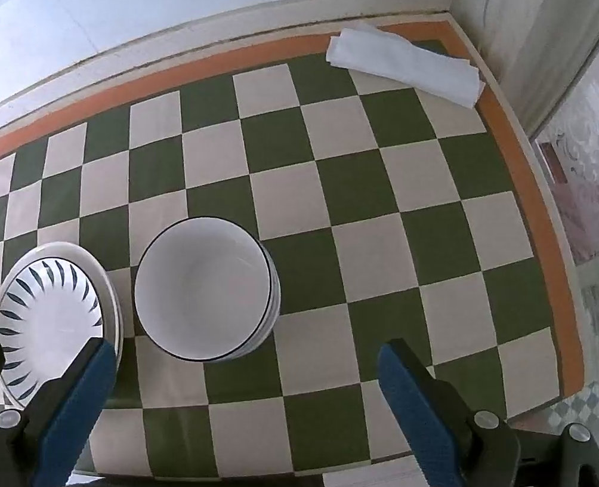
How far into the scene is the spot at pixel column 347, row 304, counting from the camera? Reply in plain English.
The camera is 0.353 m from the spot at pixel column 347, row 304.
Pick the nearer of the spot at pixel column 124, row 259 and the spot at pixel column 486, row 62. Reply in plain English.
Closer: the spot at pixel column 124, row 259
Please compare the spot at pixel column 315, row 447 and the spot at pixel column 389, row 74 and say which is nearer to the camera. Reply in plain English.
The spot at pixel column 315, row 447 is closest.
